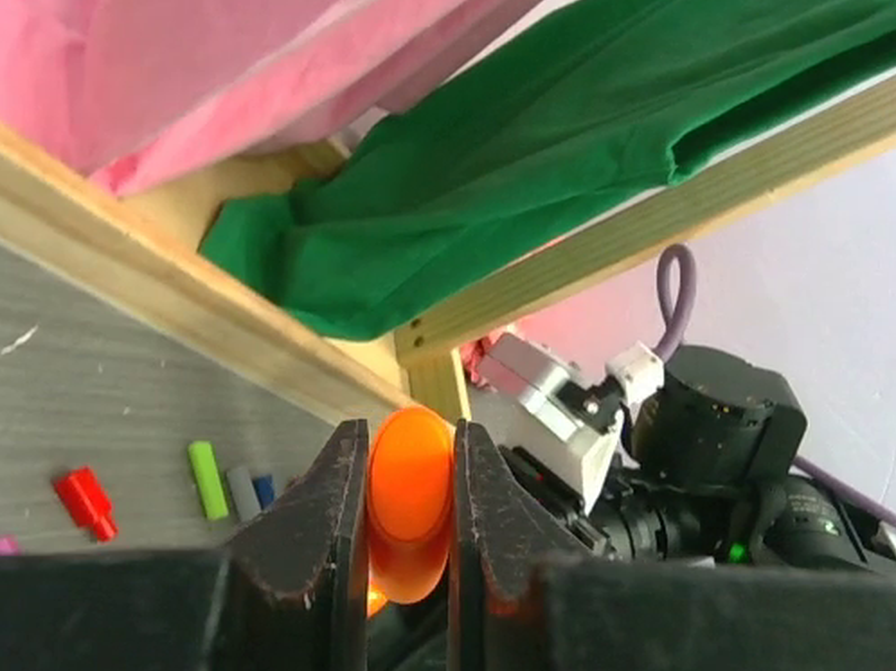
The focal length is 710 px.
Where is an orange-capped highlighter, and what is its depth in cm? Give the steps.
Position in the image: (411, 457)
Endpoints: (410, 409), (410, 601)
Apparent size = 601 - 409 = 192 px
Actual size ≈ 3.3 cm
Depth = focal length · actual size / apparent size = 710 · 3.3 / 192 = 12.2 cm
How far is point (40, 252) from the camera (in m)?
0.336
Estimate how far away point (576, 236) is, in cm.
57.9
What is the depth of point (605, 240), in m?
0.563
